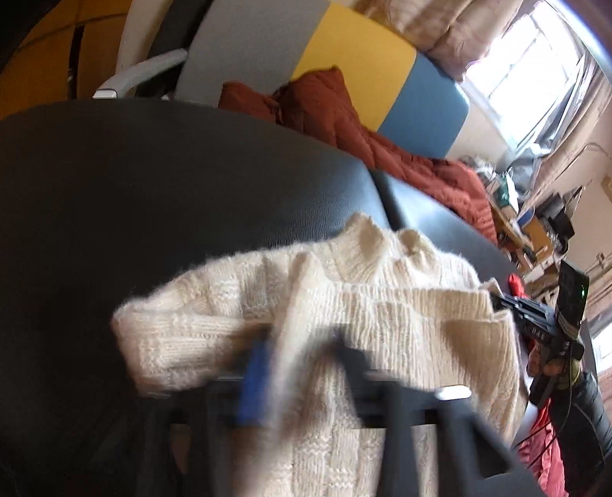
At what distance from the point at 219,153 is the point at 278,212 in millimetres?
103

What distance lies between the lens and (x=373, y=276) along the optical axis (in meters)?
0.19

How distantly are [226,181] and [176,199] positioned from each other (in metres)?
0.06

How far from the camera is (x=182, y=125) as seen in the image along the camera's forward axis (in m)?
0.25

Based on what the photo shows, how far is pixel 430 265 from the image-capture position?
246 millimetres

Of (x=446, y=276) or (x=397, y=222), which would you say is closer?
(x=446, y=276)

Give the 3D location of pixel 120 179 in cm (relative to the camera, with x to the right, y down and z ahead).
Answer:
(-17.0, -6.8, 16.5)

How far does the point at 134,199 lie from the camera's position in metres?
0.16

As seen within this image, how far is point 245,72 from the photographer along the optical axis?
646mm

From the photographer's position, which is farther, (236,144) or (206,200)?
(236,144)

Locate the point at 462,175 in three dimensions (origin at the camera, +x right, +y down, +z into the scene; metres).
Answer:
(0.589, -0.285, 0.730)

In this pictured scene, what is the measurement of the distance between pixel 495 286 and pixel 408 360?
227 mm

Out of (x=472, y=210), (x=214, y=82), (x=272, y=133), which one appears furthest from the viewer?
(x=214, y=82)

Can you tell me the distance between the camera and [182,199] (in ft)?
0.60

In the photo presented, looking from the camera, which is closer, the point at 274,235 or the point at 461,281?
the point at 274,235

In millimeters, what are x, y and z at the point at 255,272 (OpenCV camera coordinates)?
(-35, 16, 161)

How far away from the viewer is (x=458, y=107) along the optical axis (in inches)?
30.07

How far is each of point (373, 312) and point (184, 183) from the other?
19.3cm

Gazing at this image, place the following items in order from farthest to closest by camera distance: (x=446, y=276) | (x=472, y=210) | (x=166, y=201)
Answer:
(x=472, y=210) > (x=446, y=276) > (x=166, y=201)

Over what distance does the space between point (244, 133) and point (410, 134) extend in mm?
809

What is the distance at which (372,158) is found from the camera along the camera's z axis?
53.1cm

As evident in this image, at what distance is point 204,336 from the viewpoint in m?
0.11

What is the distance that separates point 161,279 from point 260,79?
0.81 meters
